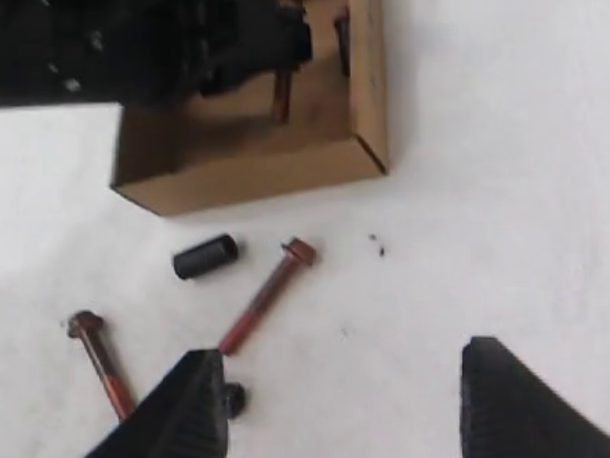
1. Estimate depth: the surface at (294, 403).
32.4 cm
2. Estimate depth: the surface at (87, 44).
28.5 cm
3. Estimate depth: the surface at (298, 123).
37.3 cm
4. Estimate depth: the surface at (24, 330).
40.5 cm
